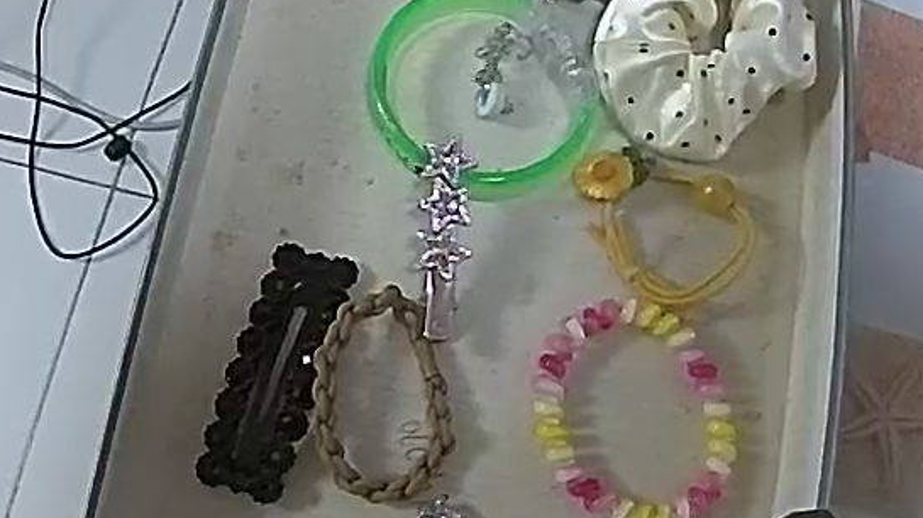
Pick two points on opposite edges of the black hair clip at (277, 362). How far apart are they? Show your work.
Real size ~ 7.8 cm
Edge pixels: (235, 491), (314, 253)
Apparent size = sqrt((314 - 235)**2 + (491 - 253)**2) = 251 px
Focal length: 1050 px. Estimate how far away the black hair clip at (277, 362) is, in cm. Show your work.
Depth = focal length * real size / apparent size = 1050 * 7.8 / 251 = 32.6 cm
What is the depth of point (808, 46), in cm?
31.0
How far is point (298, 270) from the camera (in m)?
0.329
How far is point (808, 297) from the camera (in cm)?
31.4
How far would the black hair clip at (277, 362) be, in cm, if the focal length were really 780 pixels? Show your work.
Depth = focal length * real size / apparent size = 780 * 7.8 / 251 = 24.2 cm
